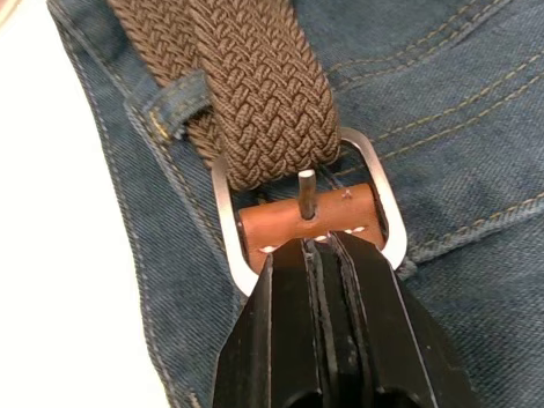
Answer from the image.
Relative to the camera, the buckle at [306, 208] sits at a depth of 10.0 cm.
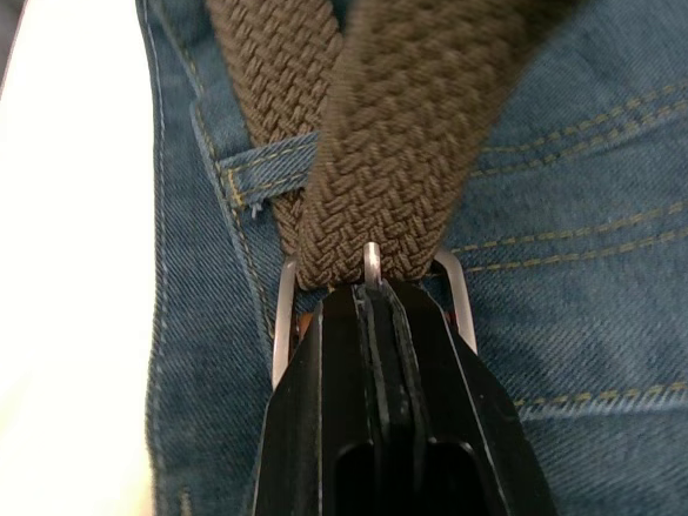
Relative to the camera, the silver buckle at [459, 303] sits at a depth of 8.8 cm.
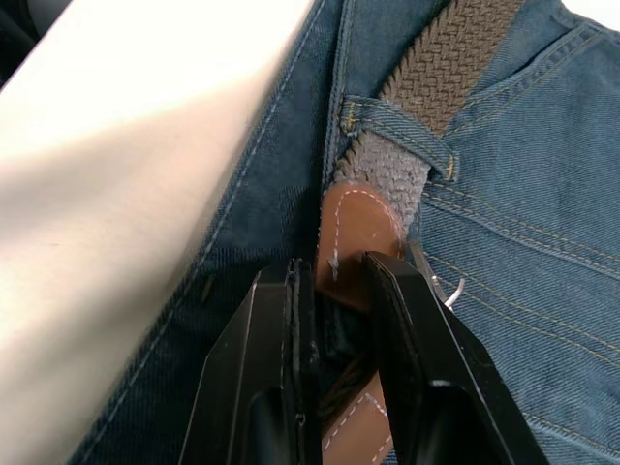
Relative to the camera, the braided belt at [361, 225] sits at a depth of 10.2 cm.
